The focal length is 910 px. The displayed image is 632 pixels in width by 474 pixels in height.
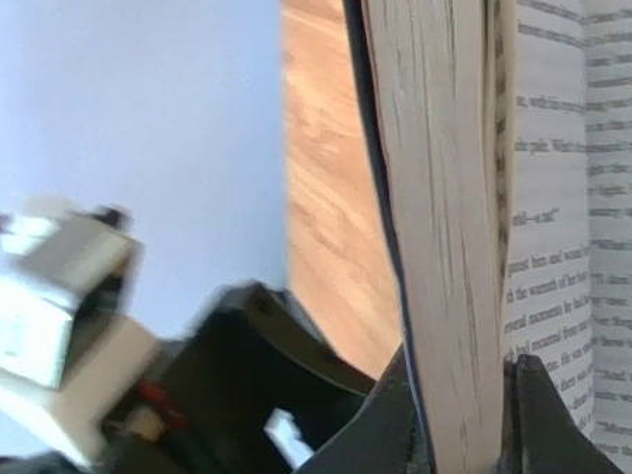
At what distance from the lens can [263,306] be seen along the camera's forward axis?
351mm

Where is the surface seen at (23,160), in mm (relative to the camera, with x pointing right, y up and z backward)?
(-237, 63, -816)

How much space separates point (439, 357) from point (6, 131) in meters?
0.77

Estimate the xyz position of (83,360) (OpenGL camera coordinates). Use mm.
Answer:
(-71, -39, -304)

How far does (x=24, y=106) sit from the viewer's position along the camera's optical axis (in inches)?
31.50

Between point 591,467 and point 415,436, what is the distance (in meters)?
0.02

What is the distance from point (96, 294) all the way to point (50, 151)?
55.0cm

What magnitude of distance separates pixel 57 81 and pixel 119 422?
0.54 metres

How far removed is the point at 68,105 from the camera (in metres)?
0.81

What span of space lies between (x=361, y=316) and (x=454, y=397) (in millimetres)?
546

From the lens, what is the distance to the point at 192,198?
0.86m

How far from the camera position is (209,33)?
0.81 meters

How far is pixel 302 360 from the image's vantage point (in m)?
0.34

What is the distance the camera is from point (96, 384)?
0.31 meters

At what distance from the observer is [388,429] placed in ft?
0.34

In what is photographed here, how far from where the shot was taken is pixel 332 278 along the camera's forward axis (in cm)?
69.6

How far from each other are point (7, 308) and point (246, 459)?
0.10 m

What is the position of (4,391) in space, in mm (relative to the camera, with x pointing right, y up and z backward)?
(-93, -48, -298)
